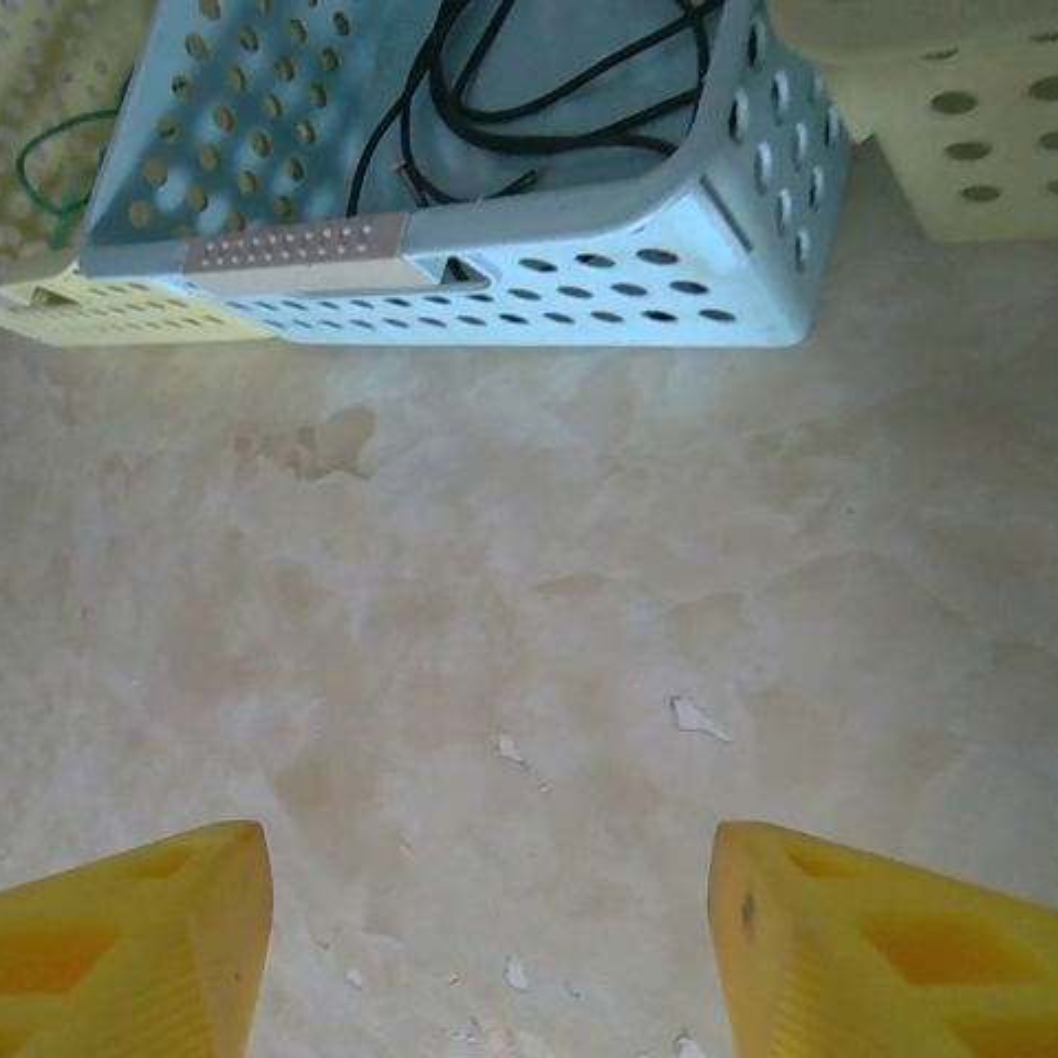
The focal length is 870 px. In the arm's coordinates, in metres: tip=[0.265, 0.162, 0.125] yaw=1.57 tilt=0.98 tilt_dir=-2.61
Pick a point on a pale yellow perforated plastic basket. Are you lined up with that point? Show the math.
Pale yellow perforated plastic basket: at (1030, 120)
Where the gripper would land if lowered straight down: (819, 855)
Gap right in the image ~ 0.066 m
Gap up in the image ~ 0.116 m
Image right, in the arm's axes = (cos(yaw), sin(yaw)) = (cos(1.57), sin(1.57)) = (0.001, 1.000)
Image up, in the arm's axes = (-sin(yaw), cos(yaw)) = (-1.000, 0.001)
Move = gap right * image right + gap up * image up = 0.066 * (0.001, 1.000) + 0.116 * (-1.000, 0.001) = (-0.116, 0.066) m
Goal = tip + move = (0.265, 0.162) + (-0.116, 0.066) = (0.149, 0.228) m
Distance to move = sqrt((-0.116)**2 + 0.066**2) = 0.133 m
Lined up (within 0.02 m)? 0.133 >= 0.02, so no
